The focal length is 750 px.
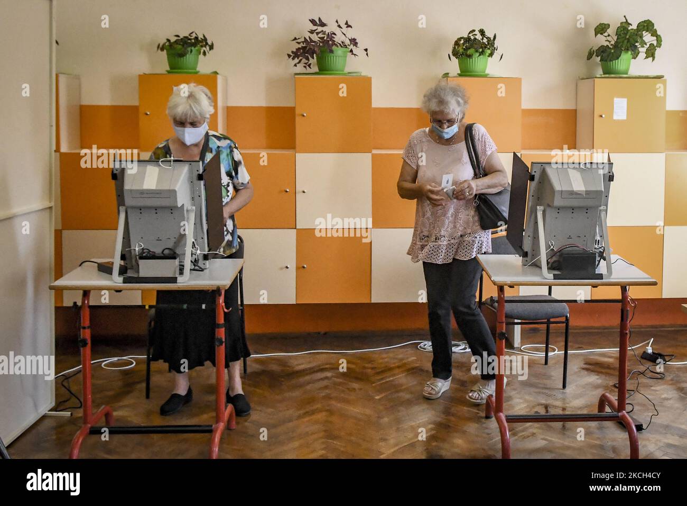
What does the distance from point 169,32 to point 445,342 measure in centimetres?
281

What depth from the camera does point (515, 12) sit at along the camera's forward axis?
511cm

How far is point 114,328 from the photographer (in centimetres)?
507

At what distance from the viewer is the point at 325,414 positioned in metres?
3.71

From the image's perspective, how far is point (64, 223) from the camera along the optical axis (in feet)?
15.8

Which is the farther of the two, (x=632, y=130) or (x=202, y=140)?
(x=632, y=130)

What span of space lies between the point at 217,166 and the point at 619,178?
290 cm

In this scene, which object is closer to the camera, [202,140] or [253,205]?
[202,140]

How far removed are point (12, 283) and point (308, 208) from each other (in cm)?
202

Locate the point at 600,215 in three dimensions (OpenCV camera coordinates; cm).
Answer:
(108, -16, 317)

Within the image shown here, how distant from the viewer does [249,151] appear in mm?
4832

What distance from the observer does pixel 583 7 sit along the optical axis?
16.8ft

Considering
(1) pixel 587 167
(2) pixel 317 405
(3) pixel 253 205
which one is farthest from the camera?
(3) pixel 253 205

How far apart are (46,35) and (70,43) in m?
1.48

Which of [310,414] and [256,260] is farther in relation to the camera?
[256,260]

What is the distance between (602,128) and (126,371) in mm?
3350

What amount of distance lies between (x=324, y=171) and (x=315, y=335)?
113 cm

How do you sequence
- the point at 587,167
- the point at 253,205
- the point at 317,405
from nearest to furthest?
the point at 587,167, the point at 317,405, the point at 253,205

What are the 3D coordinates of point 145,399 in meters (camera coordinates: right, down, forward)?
(-1.03, 0.76, 3.90)

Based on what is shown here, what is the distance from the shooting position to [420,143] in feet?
12.2

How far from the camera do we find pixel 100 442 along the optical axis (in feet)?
11.0

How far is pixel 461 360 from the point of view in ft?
15.0

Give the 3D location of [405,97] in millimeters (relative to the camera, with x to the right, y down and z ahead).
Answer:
(423, -1059, 5137)
